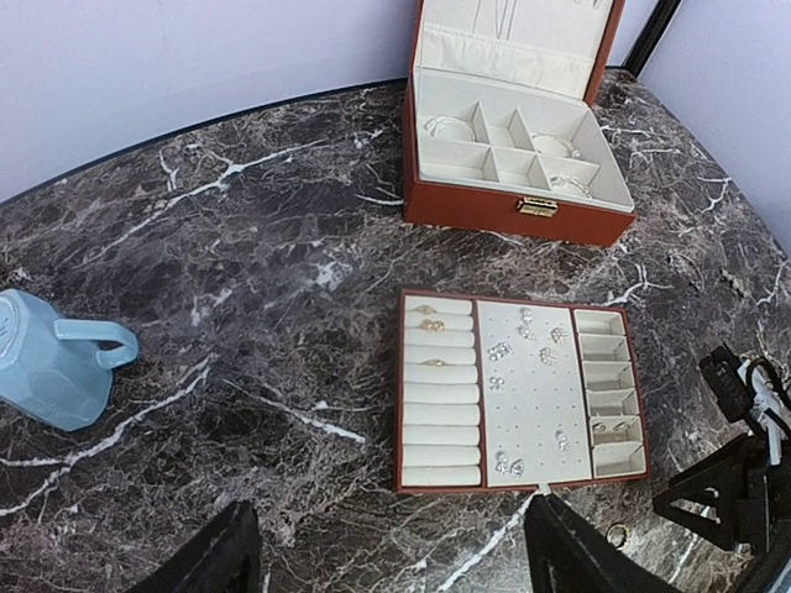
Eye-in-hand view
If you stood in front of the camera facing into its lens, which hand would be on the side of the blue cup: right or left?

right

Suppose a robot must pull the cream-lined tray at <520, 398>, not push it, so it lines up with the image centre. Which side of the cream-lined tray at <520, 398> should the gripper hold, left or right?

left

